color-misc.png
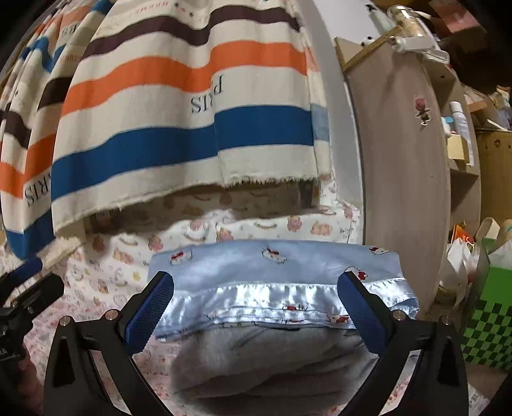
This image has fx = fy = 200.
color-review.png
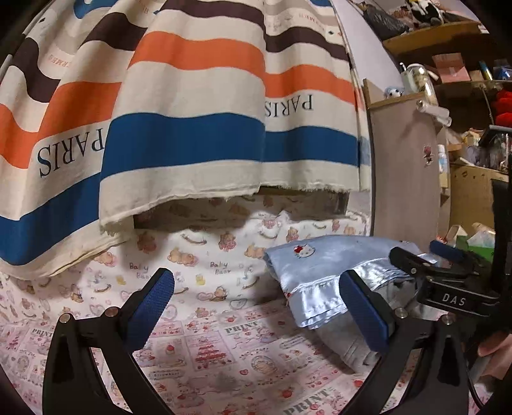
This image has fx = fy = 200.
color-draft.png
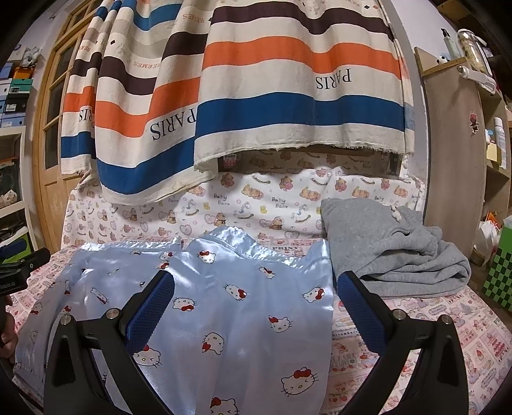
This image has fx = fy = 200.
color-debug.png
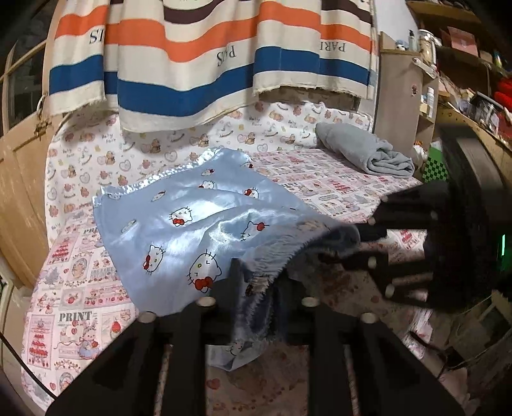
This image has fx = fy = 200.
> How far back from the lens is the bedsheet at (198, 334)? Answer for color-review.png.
23.9 cm.
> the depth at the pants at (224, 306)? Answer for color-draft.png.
22.0 cm.
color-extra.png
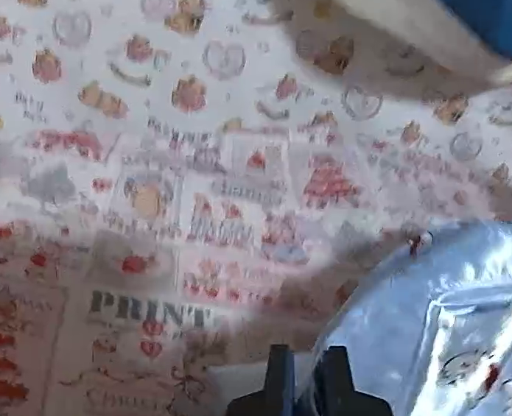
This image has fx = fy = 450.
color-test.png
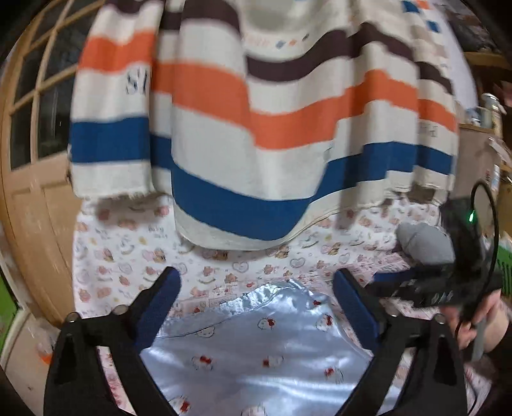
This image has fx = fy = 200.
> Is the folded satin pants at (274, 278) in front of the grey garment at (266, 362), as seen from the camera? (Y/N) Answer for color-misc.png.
N.
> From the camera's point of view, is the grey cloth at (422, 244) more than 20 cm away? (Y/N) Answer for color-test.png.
Y.
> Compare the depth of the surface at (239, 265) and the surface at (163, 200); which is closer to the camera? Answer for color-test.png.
The surface at (163, 200).
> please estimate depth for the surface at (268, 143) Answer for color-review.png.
37.5 cm.
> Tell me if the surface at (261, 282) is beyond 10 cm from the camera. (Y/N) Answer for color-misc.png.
Y.
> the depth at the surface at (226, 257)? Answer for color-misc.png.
22.1 cm.
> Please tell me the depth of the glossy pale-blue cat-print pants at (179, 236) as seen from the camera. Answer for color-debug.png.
19.5 cm.
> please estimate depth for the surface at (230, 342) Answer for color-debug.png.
6.4 cm.
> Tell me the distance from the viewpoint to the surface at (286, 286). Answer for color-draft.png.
27.0 cm.
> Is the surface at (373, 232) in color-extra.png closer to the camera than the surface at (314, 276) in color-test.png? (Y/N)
Y.
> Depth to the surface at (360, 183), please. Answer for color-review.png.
38.5 cm.
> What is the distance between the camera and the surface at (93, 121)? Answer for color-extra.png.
39.0 cm.
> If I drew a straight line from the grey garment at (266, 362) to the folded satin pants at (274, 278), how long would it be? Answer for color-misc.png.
8.1 cm.
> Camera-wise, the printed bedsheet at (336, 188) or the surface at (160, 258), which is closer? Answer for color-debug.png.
The surface at (160, 258).
